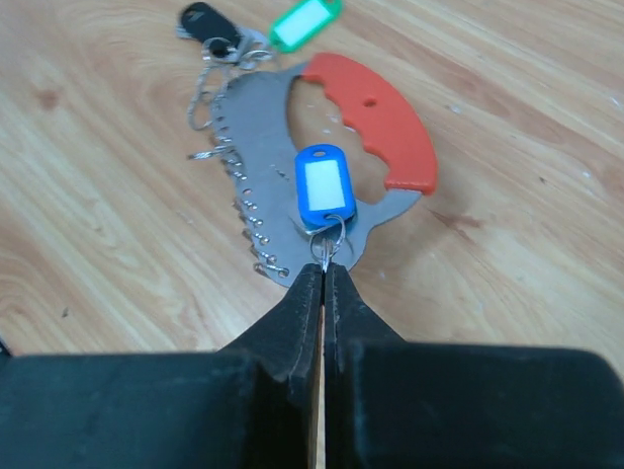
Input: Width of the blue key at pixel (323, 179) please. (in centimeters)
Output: 2.1 cm
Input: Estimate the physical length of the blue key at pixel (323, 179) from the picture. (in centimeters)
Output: 3.4 cm
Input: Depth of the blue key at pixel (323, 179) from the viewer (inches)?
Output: 6.6 in
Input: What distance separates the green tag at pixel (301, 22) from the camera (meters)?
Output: 0.247 m
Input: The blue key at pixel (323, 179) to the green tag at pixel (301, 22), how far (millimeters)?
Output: 125 mm
